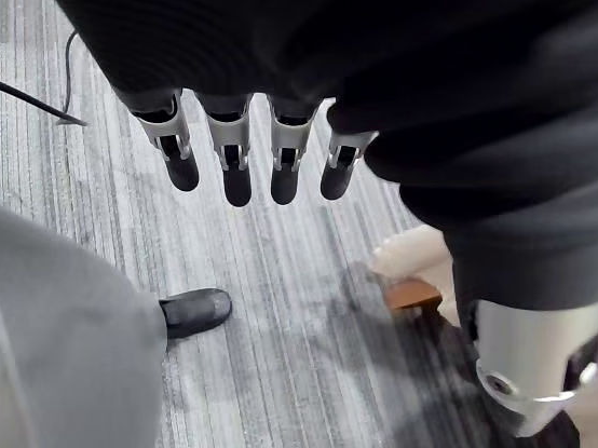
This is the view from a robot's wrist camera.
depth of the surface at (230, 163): 6.5 in
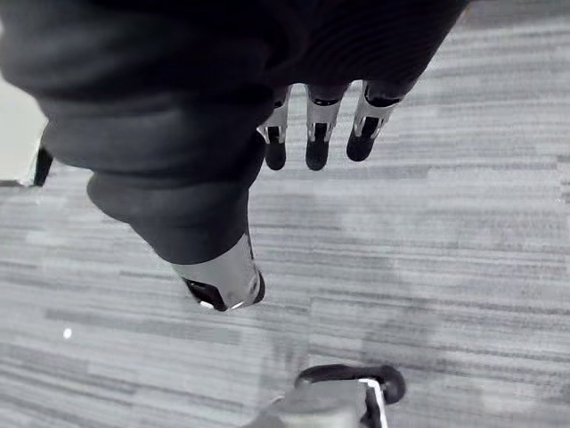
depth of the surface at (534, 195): 20.5 in
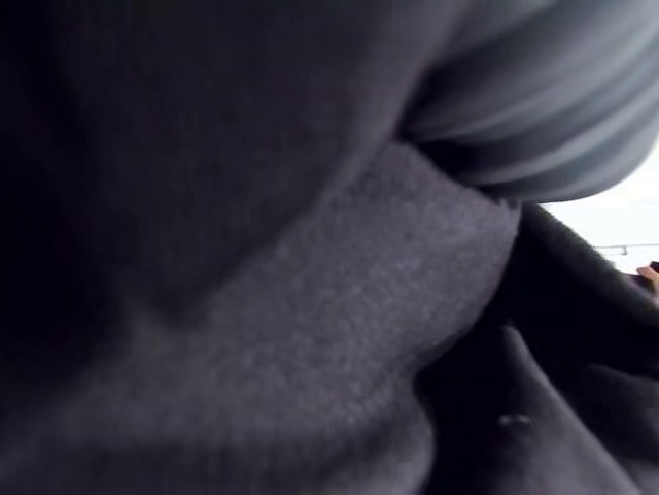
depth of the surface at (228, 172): 2.4 in
